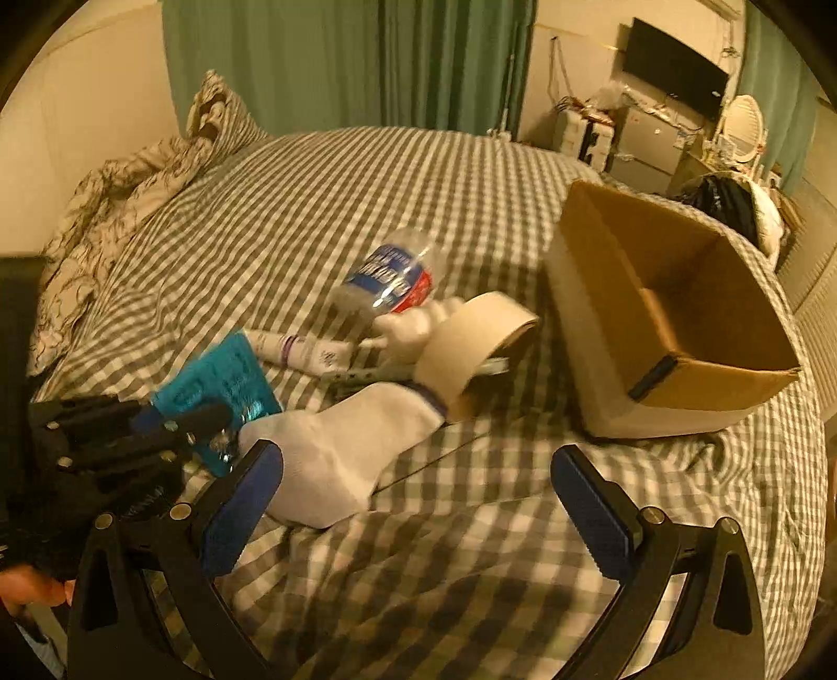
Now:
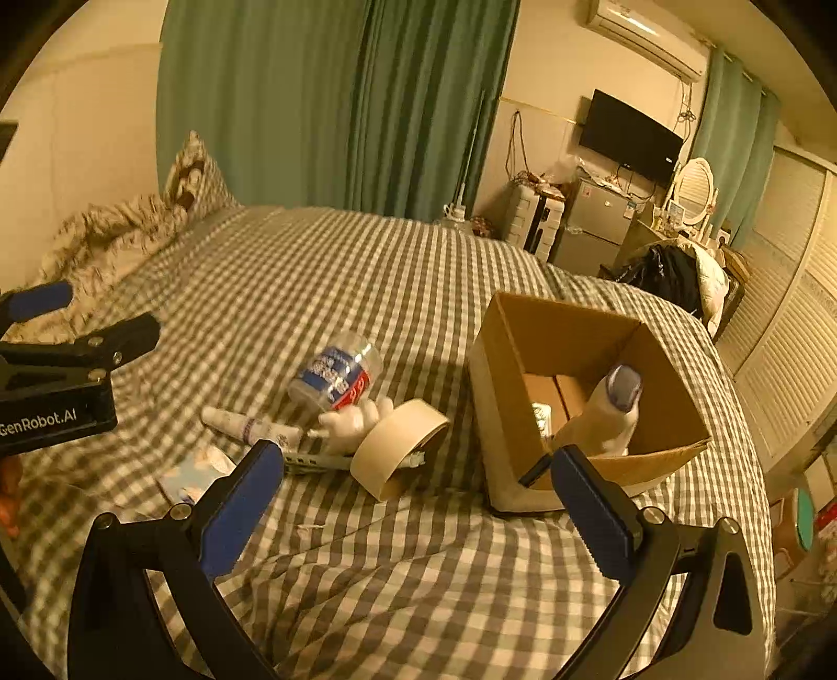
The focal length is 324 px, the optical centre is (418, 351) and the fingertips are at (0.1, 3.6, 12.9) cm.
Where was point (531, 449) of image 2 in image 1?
[644, 349]
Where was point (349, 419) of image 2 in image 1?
[411, 322]
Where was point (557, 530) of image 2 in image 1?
[658, 460]
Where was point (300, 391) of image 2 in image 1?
[350, 296]
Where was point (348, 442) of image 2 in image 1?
[410, 349]
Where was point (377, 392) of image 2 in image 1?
[441, 298]
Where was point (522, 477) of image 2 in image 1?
[632, 389]
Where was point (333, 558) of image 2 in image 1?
[396, 504]
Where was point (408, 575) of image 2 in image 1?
[493, 524]
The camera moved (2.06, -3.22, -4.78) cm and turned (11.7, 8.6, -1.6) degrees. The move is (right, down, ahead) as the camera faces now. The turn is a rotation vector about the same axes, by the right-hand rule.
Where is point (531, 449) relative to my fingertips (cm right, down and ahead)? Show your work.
In image 1: (644, 349)
Lens distortion: too large to triangulate
Estimated depth ≈ 19.5 cm
Right of the camera ≈ 7.4 cm
Down from the camera ≈ 6.4 cm
Offset = (right, down, depth) - fingertips = (7.4, 6.4, 19.5) - (0.1, 3.6, 12.9) = (7.3, 2.8, 6.6) cm
If I closed now, would that point be between the fingertips? no
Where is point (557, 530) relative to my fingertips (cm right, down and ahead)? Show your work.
In image 1: (658, 460)
Lens distortion: too large to triangulate
Estimated depth ≈ 20.7 cm
Right of the camera ≈ 10.9 cm
Down from the camera ≈ 13.9 cm
Offset = (right, down, depth) - fingertips = (10.9, 13.9, 20.7) - (0.1, 3.6, 12.9) = (10.8, 10.3, 7.8) cm
If I closed now, would that point be between the fingertips? no
